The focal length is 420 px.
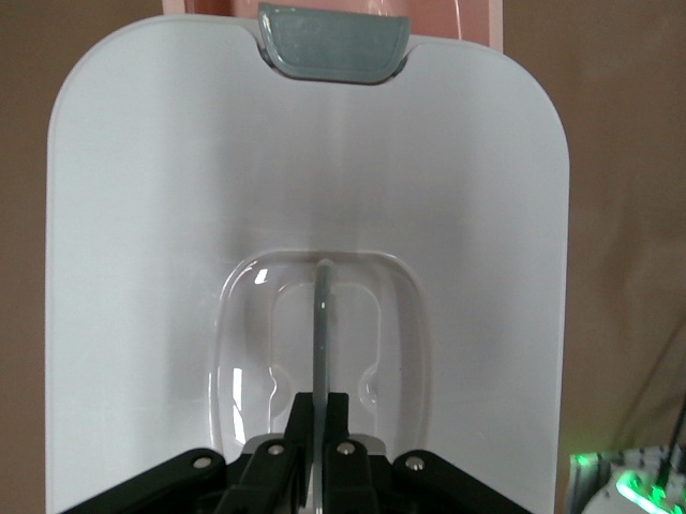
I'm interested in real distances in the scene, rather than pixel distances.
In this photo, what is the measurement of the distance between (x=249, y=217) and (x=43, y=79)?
302 mm

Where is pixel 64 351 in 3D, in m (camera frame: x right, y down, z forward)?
(-0.109, 0.035, 0.160)

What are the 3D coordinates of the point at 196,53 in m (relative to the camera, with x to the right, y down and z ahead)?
(-0.057, -0.079, 0.156)

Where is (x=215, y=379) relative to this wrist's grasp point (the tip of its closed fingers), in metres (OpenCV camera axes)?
(-0.048, -0.010, 0.020)

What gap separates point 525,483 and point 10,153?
43.8 centimetres

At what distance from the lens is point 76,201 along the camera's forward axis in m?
0.157

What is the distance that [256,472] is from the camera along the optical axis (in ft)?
0.342

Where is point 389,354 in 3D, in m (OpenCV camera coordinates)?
(0.020, 0.043, 0.193)

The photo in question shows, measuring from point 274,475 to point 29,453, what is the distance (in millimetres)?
401

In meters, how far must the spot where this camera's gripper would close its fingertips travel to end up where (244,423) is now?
0.045

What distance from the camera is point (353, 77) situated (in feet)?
0.536

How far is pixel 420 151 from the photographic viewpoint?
175 mm

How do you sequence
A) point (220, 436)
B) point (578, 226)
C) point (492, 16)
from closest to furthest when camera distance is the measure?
point (220, 436), point (492, 16), point (578, 226)

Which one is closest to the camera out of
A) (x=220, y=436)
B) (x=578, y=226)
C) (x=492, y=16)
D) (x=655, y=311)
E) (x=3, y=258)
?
(x=220, y=436)

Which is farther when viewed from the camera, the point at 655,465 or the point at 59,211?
the point at 655,465

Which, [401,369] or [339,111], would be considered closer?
[339,111]

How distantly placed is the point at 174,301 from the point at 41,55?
30.9 centimetres

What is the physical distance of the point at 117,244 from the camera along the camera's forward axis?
165mm

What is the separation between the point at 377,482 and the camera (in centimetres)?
10.8

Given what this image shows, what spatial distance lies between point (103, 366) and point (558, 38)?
1.836 feet

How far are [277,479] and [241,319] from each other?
0.093 m

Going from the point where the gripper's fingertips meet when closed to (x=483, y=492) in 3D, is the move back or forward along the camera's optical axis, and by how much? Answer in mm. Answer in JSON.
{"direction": "back", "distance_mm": 66}

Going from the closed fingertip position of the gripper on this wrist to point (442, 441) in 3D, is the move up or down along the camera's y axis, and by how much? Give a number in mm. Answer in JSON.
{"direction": "down", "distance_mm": 20}

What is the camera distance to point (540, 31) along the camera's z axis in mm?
474

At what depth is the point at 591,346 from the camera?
553 millimetres

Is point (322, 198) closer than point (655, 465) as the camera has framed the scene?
Yes

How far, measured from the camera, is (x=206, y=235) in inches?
6.91
